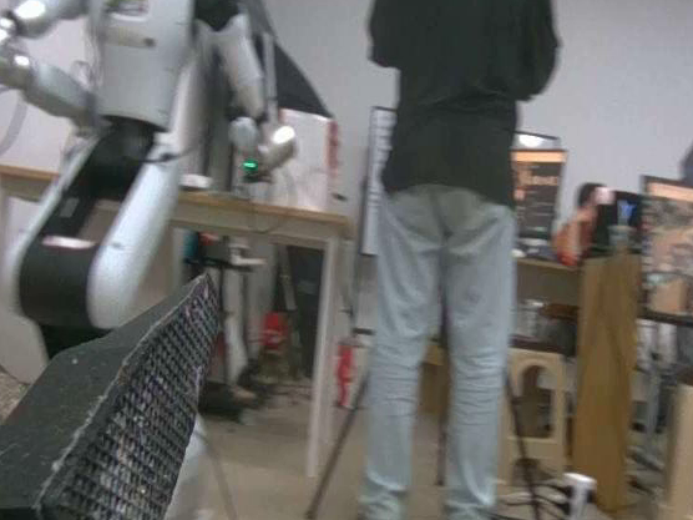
Operator: From where this photo was taken, how far away is the surface at (x=687, y=106) (feet)?
Robot: The depth is 15.1 feet.
Operator: Compute the depth of the surface at (x=101, y=191) in camera coordinates. [feet]
Robot: 5.4 feet from the camera.
Operator: Estimate the true distance between the surface at (x=449, y=171) and the surface at (x=620, y=314). [feet]
Robot: Estimated: 3.1 feet.
Operator: What distance separates the surface at (x=101, y=191) from the surface at (x=330, y=72) (feet)?
Robot: They're about 11.4 feet apart.
Operator: What depth does the camera see the surface at (x=130, y=92) at (feet)?
Robot: 5.5 feet, roughly.
Operator: Could you figure out which of the surface at (x=449, y=171) and the surface at (x=330, y=72) is farther away?
Robot: The surface at (x=330, y=72), it's more distant.
